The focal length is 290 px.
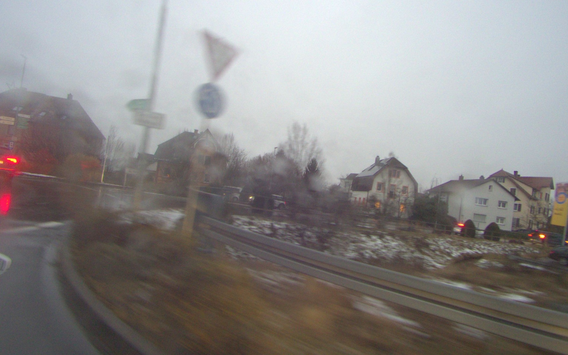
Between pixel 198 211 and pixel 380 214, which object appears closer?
pixel 198 211

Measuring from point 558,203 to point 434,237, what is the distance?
15148mm

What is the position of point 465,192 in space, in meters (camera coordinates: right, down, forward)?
(32.10, 1.13, 52.11)

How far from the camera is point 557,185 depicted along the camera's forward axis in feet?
93.8

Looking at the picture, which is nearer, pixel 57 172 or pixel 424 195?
pixel 57 172

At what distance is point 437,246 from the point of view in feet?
66.2

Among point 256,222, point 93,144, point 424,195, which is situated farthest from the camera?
point 424,195

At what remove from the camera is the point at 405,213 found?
51.0m

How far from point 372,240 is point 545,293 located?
8946 millimetres

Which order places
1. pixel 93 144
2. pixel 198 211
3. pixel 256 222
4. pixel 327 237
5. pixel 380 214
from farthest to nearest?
pixel 93 144 → pixel 380 214 → pixel 256 222 → pixel 327 237 → pixel 198 211

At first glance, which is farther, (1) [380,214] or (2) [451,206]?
(2) [451,206]

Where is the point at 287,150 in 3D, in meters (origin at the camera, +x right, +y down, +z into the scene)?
(0.12, -2.19, 19.16)

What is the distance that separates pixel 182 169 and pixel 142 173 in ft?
40.9

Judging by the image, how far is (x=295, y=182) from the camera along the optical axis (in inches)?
743

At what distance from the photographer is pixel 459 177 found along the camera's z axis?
2340 inches

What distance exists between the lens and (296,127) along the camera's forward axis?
61.3 feet

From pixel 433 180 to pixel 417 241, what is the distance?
121 feet

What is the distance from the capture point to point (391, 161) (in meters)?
25.5

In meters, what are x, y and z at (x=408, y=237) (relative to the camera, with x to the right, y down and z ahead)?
(8.10, 3.27, 19.11)

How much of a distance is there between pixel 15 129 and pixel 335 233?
86.6ft

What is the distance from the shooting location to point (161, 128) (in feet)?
20.1

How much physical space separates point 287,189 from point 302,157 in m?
2.16

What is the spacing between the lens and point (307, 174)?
18.1 meters
